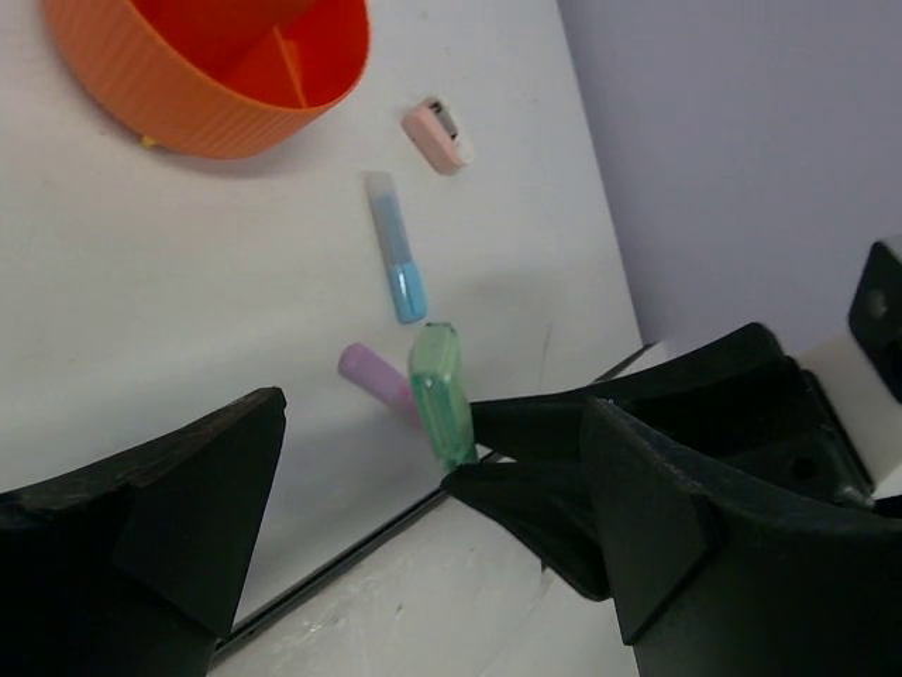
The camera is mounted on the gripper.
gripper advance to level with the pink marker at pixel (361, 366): 6.1 inches.
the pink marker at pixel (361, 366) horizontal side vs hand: Left.
